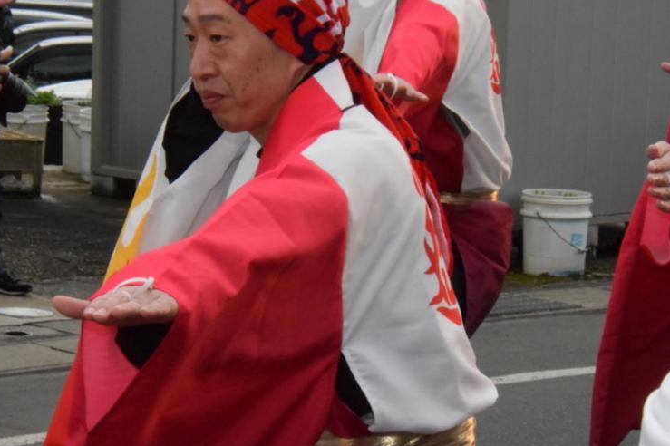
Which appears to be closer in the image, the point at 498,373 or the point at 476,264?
the point at 476,264

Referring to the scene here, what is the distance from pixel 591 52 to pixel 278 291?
38.6 ft

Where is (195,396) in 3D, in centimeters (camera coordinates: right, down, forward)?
(-20, 25, 354)

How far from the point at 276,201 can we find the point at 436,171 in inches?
138

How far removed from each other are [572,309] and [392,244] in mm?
9238

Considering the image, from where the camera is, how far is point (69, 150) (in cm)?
1990

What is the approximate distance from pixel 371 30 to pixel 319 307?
364 cm

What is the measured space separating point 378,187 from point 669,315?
2315 millimetres

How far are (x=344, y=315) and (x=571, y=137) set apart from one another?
11513 mm

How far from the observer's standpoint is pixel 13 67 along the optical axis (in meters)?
21.4

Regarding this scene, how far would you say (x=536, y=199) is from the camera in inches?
568

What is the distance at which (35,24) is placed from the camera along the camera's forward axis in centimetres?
2461

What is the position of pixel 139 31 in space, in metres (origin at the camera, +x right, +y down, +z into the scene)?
(-1.37, -1.34, 17.41)

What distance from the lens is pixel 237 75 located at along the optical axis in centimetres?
405

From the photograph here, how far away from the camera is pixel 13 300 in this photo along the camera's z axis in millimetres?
12257

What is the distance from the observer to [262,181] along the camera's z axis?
373 cm

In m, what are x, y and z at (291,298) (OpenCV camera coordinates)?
(-0.06, 0.11, 3.65)

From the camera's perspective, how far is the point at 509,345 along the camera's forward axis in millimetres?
11496

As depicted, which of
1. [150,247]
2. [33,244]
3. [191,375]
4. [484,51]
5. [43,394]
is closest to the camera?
[191,375]

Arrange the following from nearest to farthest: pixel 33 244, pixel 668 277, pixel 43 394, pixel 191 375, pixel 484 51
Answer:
pixel 191 375, pixel 668 277, pixel 484 51, pixel 43 394, pixel 33 244

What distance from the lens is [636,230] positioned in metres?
5.91

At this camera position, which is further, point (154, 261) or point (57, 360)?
point (57, 360)

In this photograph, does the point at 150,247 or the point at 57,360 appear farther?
the point at 57,360
